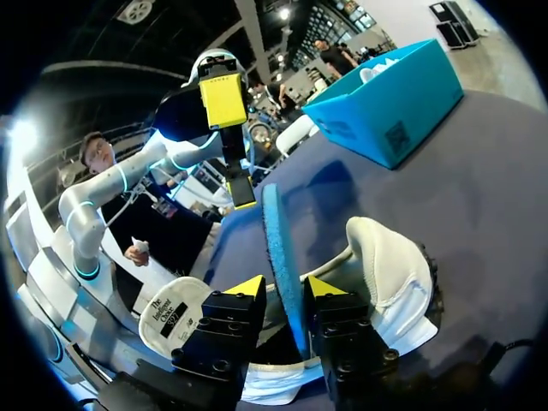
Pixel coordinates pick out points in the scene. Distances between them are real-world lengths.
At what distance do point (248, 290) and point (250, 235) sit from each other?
0.443 m

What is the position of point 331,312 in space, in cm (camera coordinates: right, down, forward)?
(2.1, 4.7, 7.2)

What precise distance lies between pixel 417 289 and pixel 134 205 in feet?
3.369

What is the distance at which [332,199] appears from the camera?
337 millimetres

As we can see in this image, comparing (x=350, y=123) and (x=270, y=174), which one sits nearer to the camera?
(x=350, y=123)

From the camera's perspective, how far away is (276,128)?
125.53 inches

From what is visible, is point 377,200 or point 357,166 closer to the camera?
point 377,200

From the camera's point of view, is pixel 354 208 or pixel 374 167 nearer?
pixel 354 208

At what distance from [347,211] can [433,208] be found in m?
0.144

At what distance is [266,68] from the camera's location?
193.10 inches

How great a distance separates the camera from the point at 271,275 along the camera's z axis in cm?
32.1

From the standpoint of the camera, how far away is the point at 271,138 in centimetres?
312.2

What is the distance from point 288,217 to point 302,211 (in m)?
0.048

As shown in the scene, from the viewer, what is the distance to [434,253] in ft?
0.439

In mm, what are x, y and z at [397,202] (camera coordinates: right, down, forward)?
(154, -11, 215)

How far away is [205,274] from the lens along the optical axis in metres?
0.598

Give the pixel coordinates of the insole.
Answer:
[278,244]

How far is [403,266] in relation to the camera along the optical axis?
0.237 feet
